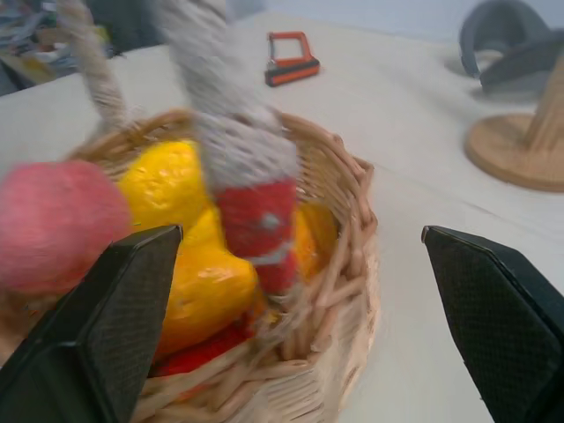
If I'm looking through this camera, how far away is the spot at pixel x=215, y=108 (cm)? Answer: approx. 8 cm
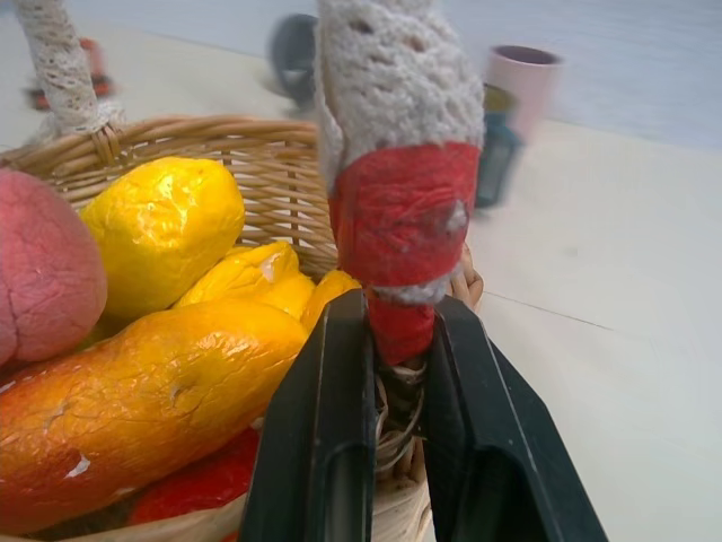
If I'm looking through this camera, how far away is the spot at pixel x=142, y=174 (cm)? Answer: approx. 18 cm
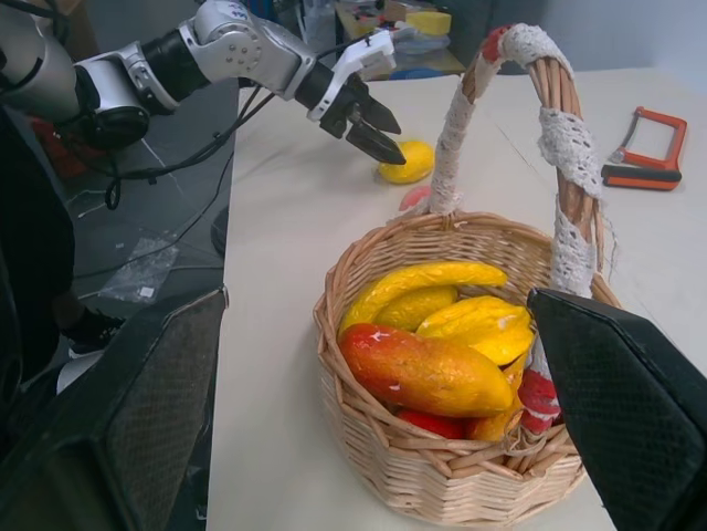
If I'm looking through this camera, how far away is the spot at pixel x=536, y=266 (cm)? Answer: approx. 33 cm
